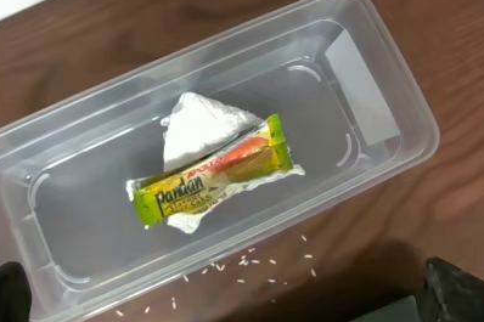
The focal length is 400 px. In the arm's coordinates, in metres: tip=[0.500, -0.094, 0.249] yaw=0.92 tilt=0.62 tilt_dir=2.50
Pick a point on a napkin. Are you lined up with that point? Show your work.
Napkin: at (207, 126)
Going straight down, the gripper lands at: (217, 248)
Error right in the image ~ -0.008 m
Error up in the image ~ 0.095 m
Image right, in the arm's axes = (cos(yaw), sin(yaw)) = (cos(0.92), sin(0.92)) = (0.606, 0.796)
Image up, in the arm's axes = (-sin(yaw), cos(yaw)) = (-0.796, 0.606)
Move = error right * image right + error up * image up = -0.008 * (0.606, 0.796) + 0.095 * (-0.796, 0.606) = (-0.080, 0.051) m
Goal = tip + move = (0.500, -0.094) + (-0.080, 0.051) = (0.420, -0.043) m
Length of the move = sqrt((-0.080)**2 + 0.051**2) = 0.095 m
Lined up (within 0.02 m)? 0.095 >= 0.02, so no
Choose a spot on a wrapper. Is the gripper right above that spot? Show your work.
Wrapper: at (213, 178)
Going straight down, the gripper lands at: (217, 248)
Error right in the image ~ -0.004 m
Error up in the image ~ 0.056 m
Image right, in the arm's axes = (cos(yaw), sin(yaw)) = (cos(0.92), sin(0.92)) = (0.606, 0.796)
Image up, in the arm's axes = (-sin(yaw), cos(yaw)) = (-0.796, 0.606)
Move = error right * image right + error up * image up = -0.004 * (0.606, 0.796) + 0.056 * (-0.796, 0.606) = (-0.047, 0.031) m
Goal = tip + move = (0.500, -0.094) + (-0.047, 0.031) = (0.453, -0.063) m
Length of the move = sqrt((-0.047)**2 + 0.031**2) = 0.056 m
Lined up (within 0.02 m)? 0.056 >= 0.02, so no
